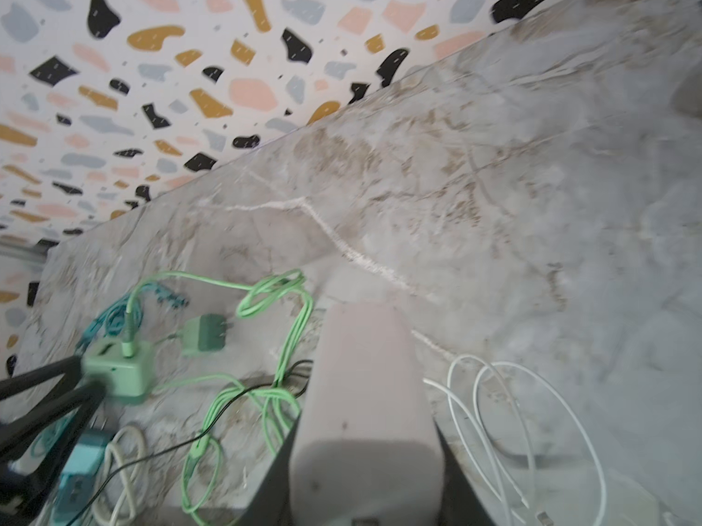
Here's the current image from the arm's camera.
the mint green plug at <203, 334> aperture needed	56 mm
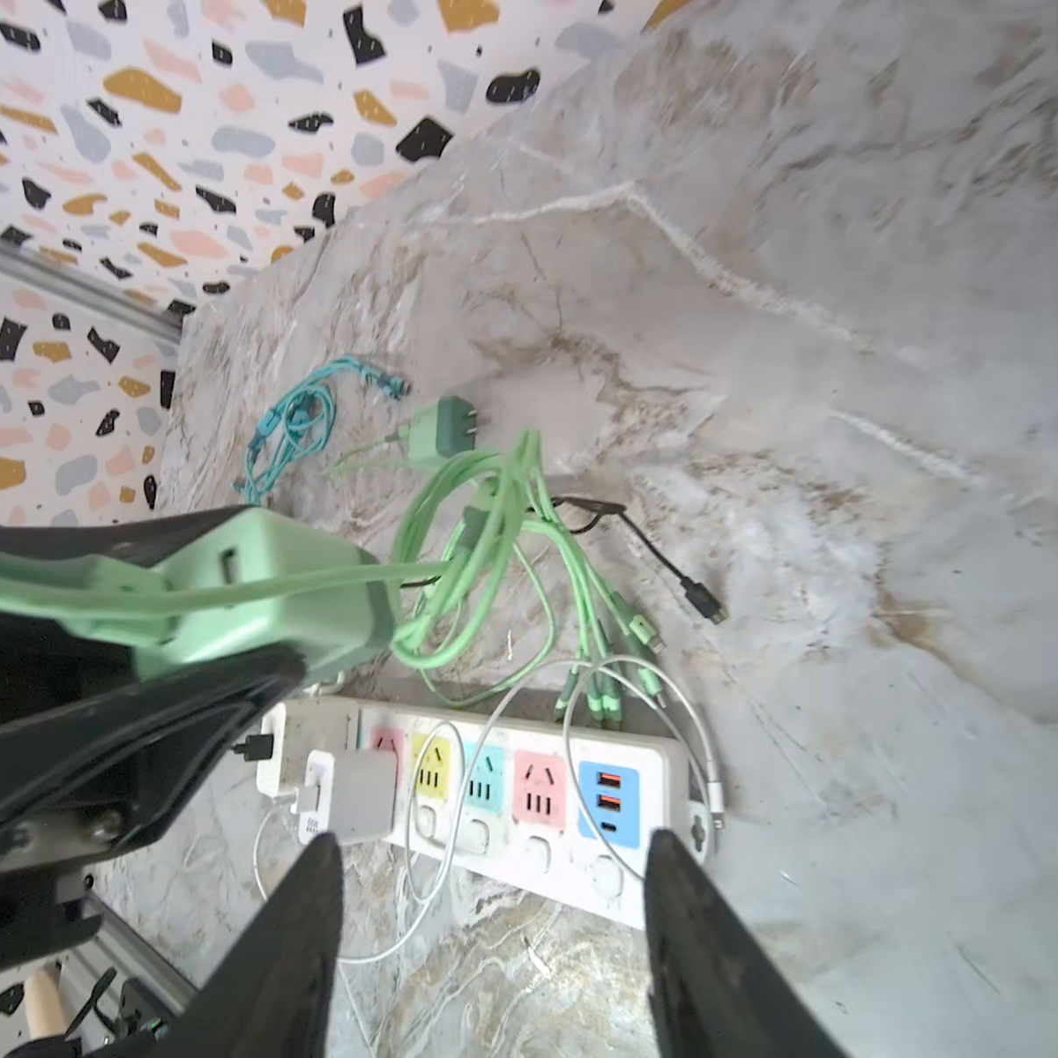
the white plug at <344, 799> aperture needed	61 mm
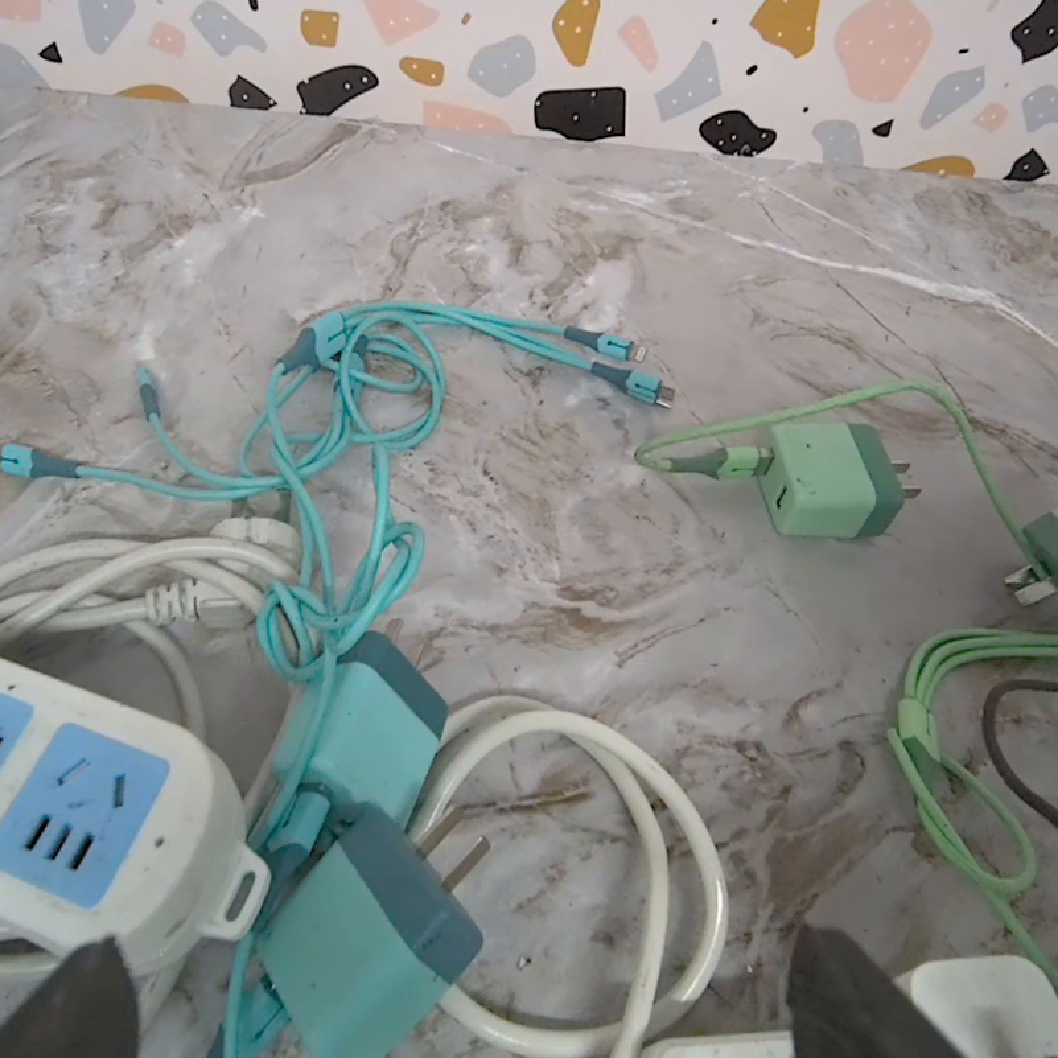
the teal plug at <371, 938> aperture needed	44 mm
